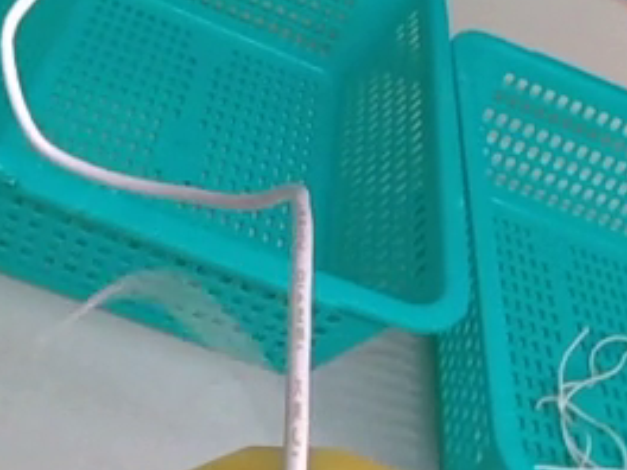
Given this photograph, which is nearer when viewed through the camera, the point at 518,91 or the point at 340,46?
the point at 518,91

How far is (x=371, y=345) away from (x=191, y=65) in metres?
0.228

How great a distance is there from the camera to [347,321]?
42.1 cm

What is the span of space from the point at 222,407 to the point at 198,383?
0.016 metres

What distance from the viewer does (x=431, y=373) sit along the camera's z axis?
530 millimetres

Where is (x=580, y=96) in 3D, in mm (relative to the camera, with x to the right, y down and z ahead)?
(178, -93, 625)

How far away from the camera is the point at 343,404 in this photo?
0.491 metres

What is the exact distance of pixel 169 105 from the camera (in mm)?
584

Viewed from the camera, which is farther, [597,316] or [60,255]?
[597,316]

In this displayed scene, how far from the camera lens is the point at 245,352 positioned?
1.542 feet

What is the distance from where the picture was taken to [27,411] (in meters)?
0.413

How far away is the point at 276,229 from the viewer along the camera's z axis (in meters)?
0.548

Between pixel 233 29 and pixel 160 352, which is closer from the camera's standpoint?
pixel 160 352

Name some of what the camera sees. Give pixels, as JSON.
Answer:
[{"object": "white cable", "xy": [300, 305]}]

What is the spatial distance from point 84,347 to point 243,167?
0.560 ft

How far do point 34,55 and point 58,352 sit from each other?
191mm

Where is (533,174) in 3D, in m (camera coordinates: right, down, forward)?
(0.153, -0.043, 0.657)

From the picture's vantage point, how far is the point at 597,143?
64.5 cm
